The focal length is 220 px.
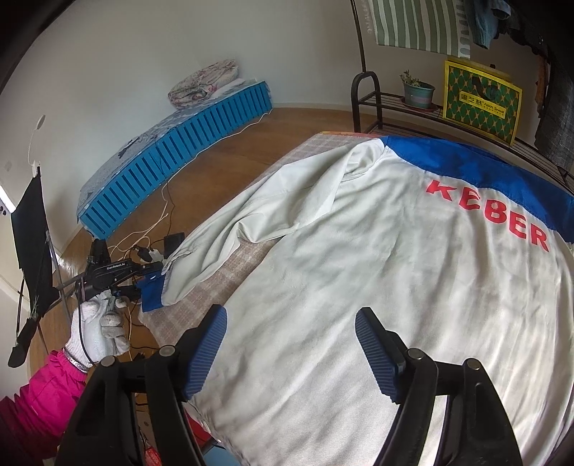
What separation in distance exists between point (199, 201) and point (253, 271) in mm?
874

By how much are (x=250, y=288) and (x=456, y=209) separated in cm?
33.6

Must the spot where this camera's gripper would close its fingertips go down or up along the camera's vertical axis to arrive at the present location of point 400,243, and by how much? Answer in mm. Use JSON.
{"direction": "up", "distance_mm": 44}

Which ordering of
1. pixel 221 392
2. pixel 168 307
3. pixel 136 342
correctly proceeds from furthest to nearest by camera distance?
1. pixel 136 342
2. pixel 168 307
3. pixel 221 392

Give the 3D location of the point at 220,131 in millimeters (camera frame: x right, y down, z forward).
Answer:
(-548, -923, 1508)

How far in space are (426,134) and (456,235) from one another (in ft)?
3.62

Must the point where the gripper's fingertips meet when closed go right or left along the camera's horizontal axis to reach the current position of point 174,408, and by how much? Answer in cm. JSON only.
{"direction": "left", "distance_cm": 3.6}

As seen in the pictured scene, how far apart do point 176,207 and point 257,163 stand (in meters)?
0.50

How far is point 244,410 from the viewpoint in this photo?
0.20 metres

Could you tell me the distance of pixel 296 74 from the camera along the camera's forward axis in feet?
4.25

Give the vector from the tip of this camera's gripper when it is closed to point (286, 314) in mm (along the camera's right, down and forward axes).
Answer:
(-5, 42, 131)

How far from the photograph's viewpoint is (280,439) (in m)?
0.17

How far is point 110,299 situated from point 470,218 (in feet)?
1.93

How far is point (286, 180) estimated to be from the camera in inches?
16.89

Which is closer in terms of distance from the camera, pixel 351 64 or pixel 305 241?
pixel 305 241

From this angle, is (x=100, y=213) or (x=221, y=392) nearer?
(x=221, y=392)

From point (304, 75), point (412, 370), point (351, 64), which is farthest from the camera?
point (304, 75)

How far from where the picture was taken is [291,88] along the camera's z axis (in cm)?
143.2

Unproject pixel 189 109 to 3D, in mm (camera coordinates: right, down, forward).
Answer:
(-890, -1233, 1533)

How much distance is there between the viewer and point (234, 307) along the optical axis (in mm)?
290

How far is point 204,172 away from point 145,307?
1113mm

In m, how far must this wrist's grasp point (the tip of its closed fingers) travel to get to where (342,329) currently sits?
0.13

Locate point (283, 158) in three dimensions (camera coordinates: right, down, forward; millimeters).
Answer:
(-16, -228, 529)

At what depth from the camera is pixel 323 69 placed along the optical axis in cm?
114.4

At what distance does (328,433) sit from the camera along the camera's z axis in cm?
16.2

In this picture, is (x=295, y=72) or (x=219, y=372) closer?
(x=219, y=372)

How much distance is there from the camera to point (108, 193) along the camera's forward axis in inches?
41.72
